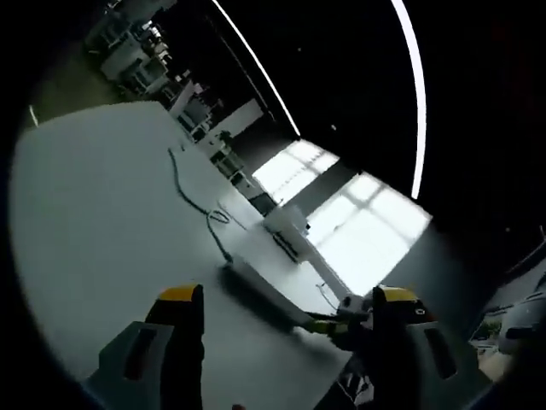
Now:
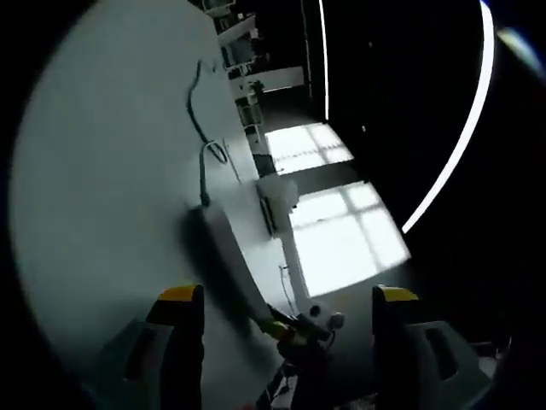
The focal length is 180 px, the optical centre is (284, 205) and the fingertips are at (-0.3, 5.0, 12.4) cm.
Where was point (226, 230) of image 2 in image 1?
[254, 274]
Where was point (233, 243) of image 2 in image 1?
[263, 281]
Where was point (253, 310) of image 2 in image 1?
[297, 319]
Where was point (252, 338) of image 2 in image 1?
[306, 341]
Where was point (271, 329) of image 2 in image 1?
[316, 327]
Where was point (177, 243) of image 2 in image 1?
[224, 291]
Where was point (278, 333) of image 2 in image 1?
[323, 328]
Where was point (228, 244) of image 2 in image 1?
[260, 283]
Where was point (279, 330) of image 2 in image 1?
[322, 326]
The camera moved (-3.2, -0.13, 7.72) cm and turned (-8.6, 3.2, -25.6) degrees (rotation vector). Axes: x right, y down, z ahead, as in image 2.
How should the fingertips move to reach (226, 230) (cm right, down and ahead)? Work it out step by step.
Same point in image 1: (254, 274)
Lens distortion: too large to triangulate
Depth ≈ 19.5 cm
Right of the camera ≈ -6.6 cm
Down from the camera ≈ 2.9 cm
Offset = (right, down, depth) - fingertips = (-6.6, 2.9, 19.5) - (-0.3, 5.0, 12.4) = (-6.3, -2.1, 7.1) cm
Is that point where the fingertips would close? no
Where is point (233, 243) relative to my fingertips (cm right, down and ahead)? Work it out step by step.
Same point in image 1: (263, 281)
Lens distortion: too large to triangulate
Depth ≈ 20.0 cm
Right of the camera ≈ -6.0 cm
Down from the camera ≈ 4.4 cm
Offset = (right, down, depth) - fingertips = (-6.0, 4.4, 20.0) - (-0.3, 5.0, 12.4) = (-5.7, -0.6, 7.6) cm
Is that point where the fingertips would close? no
